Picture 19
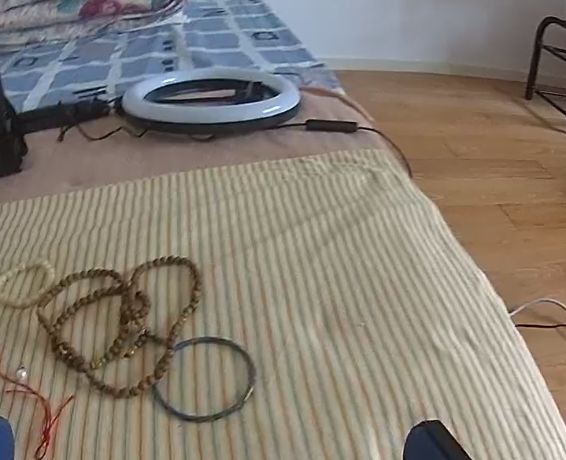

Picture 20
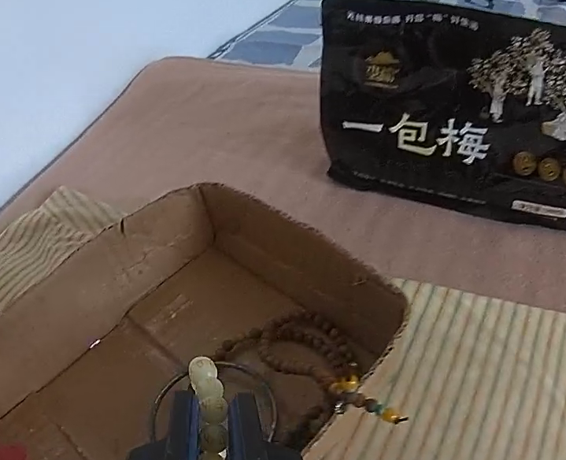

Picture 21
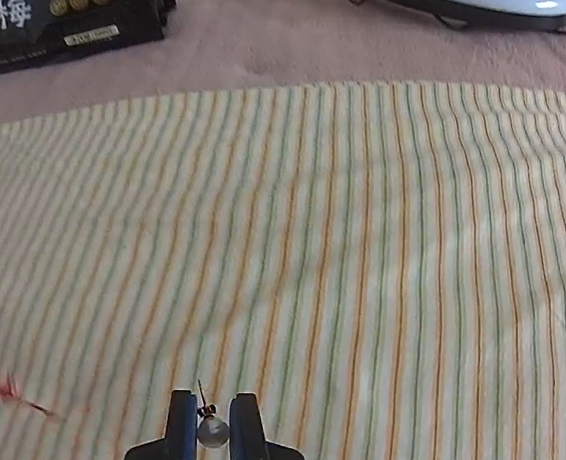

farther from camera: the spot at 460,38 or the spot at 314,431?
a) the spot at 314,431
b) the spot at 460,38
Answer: b)
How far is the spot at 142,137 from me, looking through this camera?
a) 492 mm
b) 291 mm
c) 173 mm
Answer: b)
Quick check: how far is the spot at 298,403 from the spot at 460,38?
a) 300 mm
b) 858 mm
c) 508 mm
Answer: a)
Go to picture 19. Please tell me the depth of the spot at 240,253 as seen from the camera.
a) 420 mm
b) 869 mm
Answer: a)
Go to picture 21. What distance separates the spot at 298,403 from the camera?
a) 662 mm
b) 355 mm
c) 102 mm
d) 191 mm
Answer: d)
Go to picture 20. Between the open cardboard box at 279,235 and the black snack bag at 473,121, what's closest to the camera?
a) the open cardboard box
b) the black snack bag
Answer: a)
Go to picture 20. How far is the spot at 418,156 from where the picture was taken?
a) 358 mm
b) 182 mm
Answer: a)
